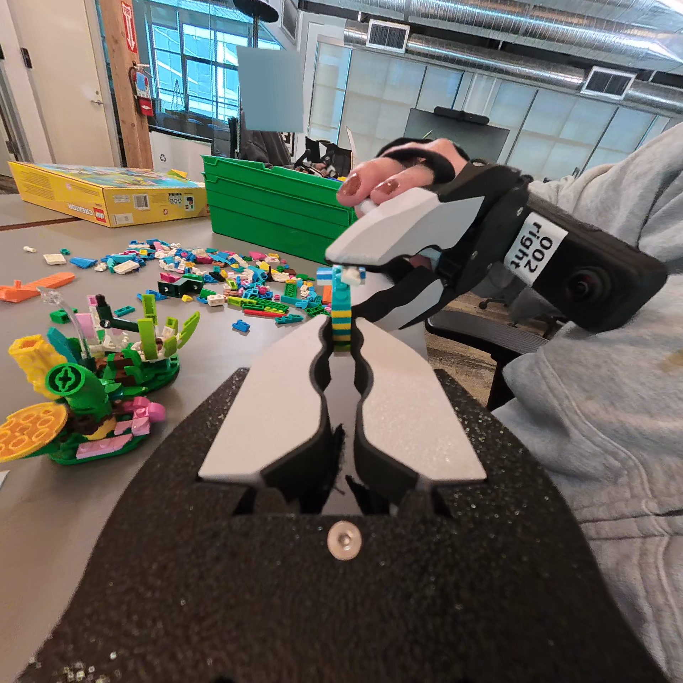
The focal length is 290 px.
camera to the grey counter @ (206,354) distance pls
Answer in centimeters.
Somewhere near 25.5 centimeters.
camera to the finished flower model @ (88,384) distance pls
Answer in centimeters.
Somewhere near 14.0 centimeters.
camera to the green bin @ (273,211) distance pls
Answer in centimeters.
Somewhere near 51.2 centimeters.
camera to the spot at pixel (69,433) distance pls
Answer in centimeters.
Somewhere near 14.6 centimeters.
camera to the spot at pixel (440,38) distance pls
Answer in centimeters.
Somewhere near 456.8 centimeters.
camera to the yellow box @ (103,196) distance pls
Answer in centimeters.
Somewhere near 44.8 centimeters.
